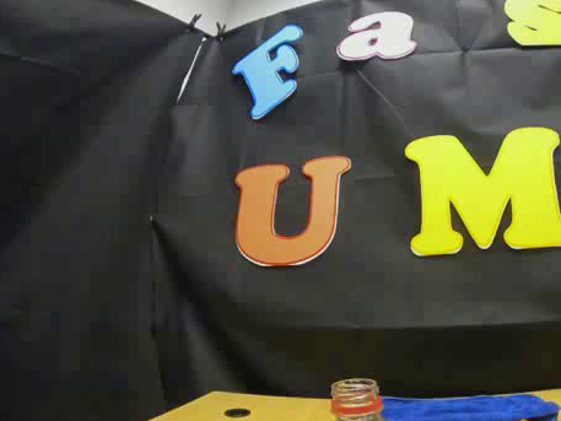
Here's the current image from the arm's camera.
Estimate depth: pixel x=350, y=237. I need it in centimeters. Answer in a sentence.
The depth is 78 cm.
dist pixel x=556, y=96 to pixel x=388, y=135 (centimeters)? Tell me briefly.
Just about 40 cm.
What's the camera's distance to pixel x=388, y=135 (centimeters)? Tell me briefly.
Somewhere near 83 cm.
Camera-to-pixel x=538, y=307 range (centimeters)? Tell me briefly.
About 57 cm.
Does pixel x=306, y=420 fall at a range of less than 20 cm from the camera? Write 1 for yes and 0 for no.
0
